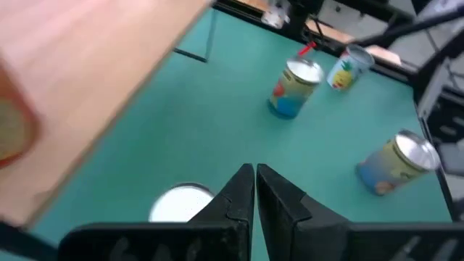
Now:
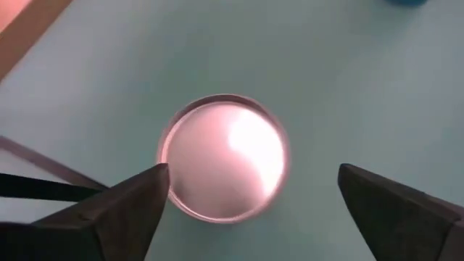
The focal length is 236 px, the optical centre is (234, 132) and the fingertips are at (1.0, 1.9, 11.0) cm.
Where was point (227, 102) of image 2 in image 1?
[191, 186]
